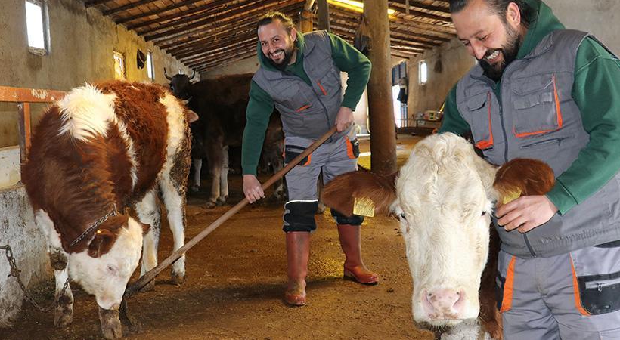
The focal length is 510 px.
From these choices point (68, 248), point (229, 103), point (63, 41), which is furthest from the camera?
point (63, 41)

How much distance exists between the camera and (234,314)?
3.60m

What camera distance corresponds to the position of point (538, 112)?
1788mm

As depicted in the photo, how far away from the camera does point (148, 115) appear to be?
425 centimetres

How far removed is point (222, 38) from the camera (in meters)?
18.8

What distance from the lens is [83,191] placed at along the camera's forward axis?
3132mm

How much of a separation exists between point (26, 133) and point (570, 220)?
3.78 m

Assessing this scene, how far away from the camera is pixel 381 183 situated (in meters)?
2.28

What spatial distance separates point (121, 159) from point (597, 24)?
4409 mm

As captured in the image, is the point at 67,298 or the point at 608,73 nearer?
the point at 608,73

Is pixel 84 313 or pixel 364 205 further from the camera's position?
pixel 84 313

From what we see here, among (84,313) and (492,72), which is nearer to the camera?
(492,72)

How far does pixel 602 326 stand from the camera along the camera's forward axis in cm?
171

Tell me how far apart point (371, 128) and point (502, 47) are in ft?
16.5

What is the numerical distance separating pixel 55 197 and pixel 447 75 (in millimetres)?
19530

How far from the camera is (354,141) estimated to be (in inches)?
161

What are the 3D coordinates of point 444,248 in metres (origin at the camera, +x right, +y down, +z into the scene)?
(0.50, 0.29, 1.87)

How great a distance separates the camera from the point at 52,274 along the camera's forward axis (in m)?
4.24

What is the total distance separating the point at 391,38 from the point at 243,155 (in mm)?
18537

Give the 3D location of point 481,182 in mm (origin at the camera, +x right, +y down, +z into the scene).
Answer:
(689, 50, 2028)

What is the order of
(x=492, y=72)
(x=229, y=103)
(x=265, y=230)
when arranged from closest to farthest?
(x=492, y=72)
(x=265, y=230)
(x=229, y=103)

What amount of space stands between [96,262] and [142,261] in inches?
50.7

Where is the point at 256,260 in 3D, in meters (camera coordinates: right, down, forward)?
(-0.52, 0.89, 4.98)
